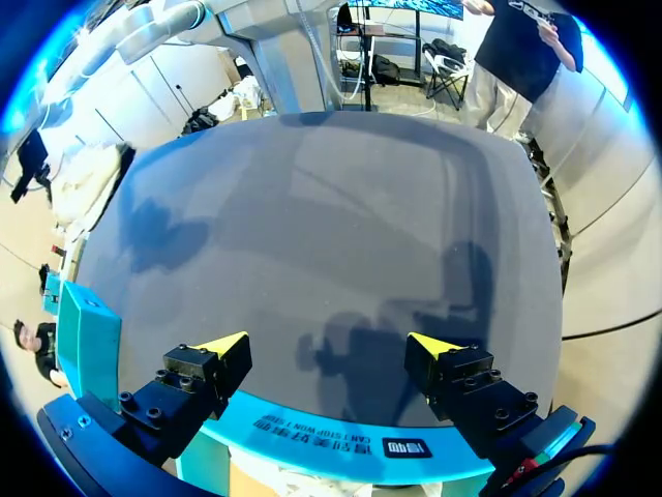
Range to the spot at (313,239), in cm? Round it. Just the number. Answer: 36
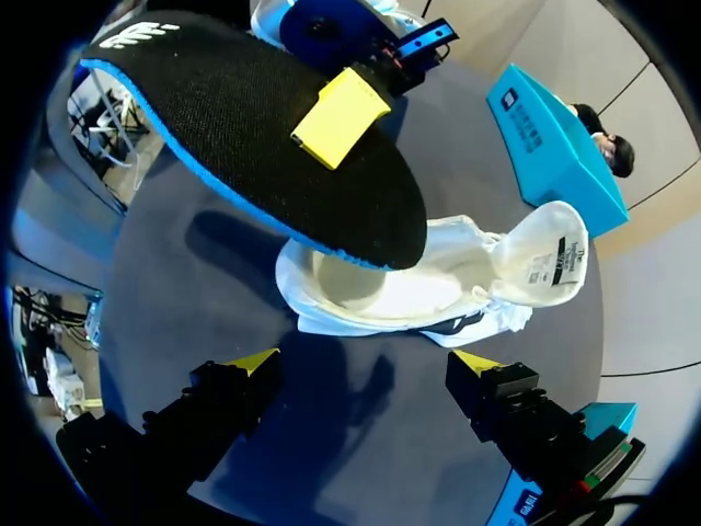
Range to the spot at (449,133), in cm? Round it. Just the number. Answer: 34
